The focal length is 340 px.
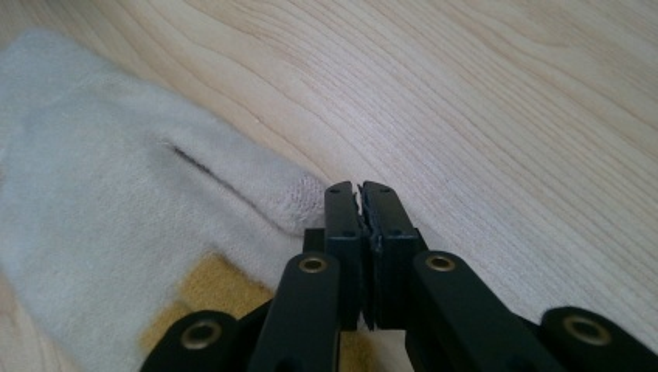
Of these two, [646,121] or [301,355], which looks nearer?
[301,355]

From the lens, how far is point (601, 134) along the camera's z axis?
127 millimetres

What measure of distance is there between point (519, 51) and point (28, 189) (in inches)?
7.70

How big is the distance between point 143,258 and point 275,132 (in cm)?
7.0

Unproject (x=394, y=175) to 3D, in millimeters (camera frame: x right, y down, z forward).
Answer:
(25, -4, 127)

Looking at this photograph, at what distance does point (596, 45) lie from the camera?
0.466 ft

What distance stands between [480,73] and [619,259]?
0.084 metres

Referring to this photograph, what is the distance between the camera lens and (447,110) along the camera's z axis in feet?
0.445

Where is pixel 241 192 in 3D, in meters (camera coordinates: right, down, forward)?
(-0.025, 0.002, 0.097)

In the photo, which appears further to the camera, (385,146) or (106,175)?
(385,146)

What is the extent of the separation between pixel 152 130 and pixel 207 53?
7.1 centimetres

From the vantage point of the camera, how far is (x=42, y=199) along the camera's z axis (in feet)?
0.360

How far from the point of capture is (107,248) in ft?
0.288

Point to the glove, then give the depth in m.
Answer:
(100,202), 0.090 m

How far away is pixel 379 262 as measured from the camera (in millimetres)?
75

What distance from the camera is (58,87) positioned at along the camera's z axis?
0.431ft

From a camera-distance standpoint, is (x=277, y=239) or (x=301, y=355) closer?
(x=301, y=355)

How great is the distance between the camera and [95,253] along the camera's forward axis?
88mm
